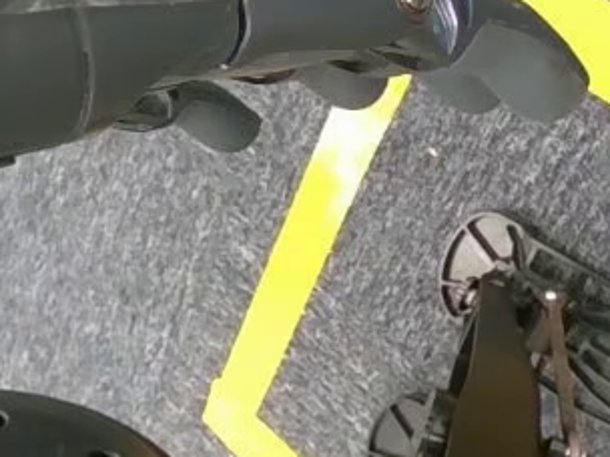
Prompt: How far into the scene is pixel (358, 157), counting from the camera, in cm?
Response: Close to 71 cm.

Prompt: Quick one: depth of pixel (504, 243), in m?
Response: Estimated at 0.61 m.

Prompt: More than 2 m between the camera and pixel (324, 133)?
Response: No.

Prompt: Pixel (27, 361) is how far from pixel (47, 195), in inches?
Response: approx 9 in

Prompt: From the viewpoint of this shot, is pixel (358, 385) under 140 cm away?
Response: Yes.

